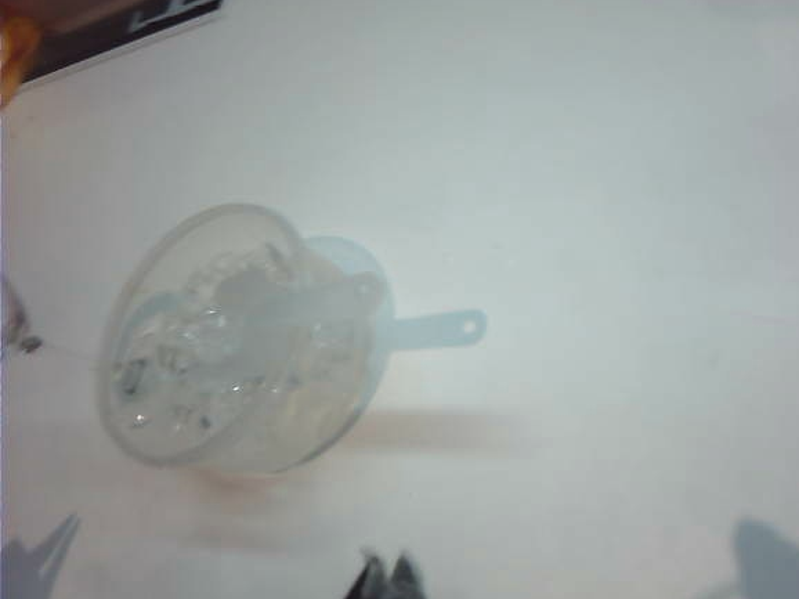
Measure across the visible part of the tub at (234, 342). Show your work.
Physical span ~ 17.0 cm
Opposite edges: (109, 322), (376, 355)
Apparent span = sqrt((376 - 109)**2 + (355 - 322)**2) = 269 px
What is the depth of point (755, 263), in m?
0.297
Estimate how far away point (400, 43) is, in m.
0.475
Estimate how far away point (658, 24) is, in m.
0.372
